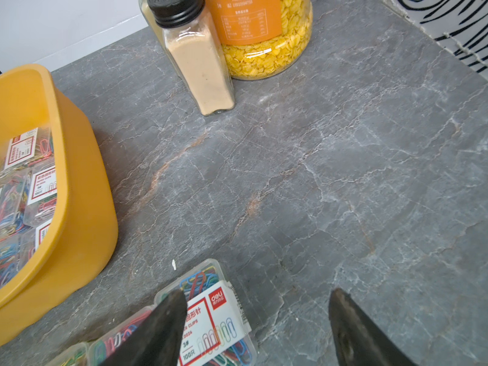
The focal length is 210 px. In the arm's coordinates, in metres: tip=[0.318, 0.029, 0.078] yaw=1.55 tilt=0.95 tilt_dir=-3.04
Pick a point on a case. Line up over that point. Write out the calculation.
Case: pixel (221, 316)
Where the gripper would land: (274, 298)
Offset right in the picture ≈ -0.033 m
Offset up in the picture ≈ -0.010 m
Picture right, in the arm's axes = (cos(yaw), sin(yaw)) = (cos(1.55), sin(1.55)) = (0.021, 1.000)
Picture up, in the arm's axes = (-sin(yaw), cos(yaw)) = (-1.000, 0.021)
Move = offset right · picture right + offset up · picture up = -0.033 · (0.021, 1.000) + (-0.010) · (-1.000, 0.021) = (0.009, -0.033) m
Goal = tip + move = (0.318, 0.029) + (0.009, -0.033) = (0.327, -0.004) m
Distance to move = √(0.009² + (-0.033)²) = 0.034 m
Lined up to begin with (within 0.02 m)? 0.034 ≥ 0.02, so no
